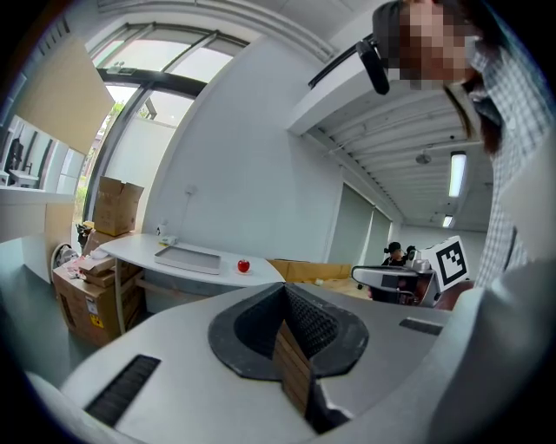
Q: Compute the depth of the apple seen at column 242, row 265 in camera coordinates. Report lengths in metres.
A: 0.80 meters
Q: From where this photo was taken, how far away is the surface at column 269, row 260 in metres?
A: 1.48 meters
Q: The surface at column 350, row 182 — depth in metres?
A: 2.42 meters
